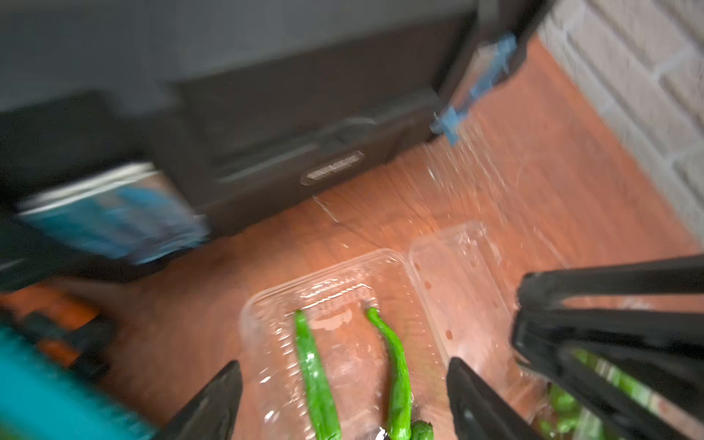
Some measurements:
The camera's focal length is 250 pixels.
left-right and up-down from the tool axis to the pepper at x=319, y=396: left: 2.3 cm; down: 12.2 cm
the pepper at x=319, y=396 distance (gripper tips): 13.8 cm
